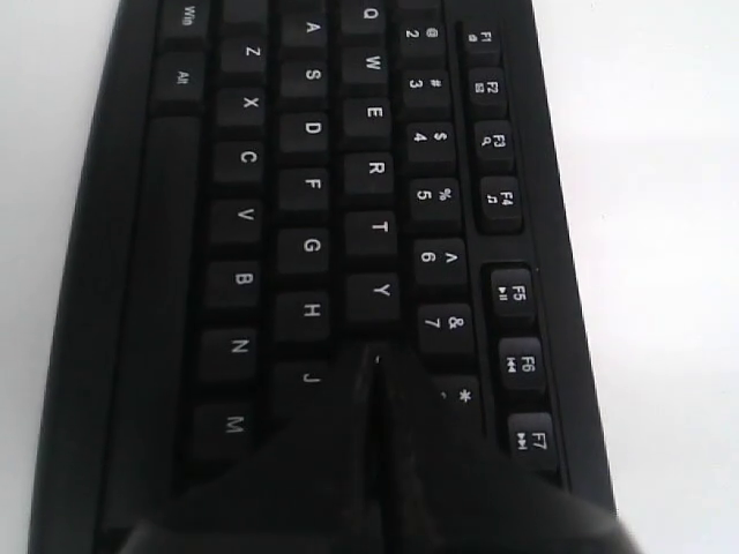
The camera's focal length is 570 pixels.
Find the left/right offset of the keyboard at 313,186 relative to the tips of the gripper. 0.017 meters to the left, more or less.
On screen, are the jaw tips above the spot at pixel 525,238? No.
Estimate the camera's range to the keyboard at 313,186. I'd say 0.165 meters.
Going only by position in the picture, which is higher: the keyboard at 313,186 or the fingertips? The keyboard at 313,186 is higher in the picture.
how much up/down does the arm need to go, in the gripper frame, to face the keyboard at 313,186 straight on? Looks like 0.034 meters up.
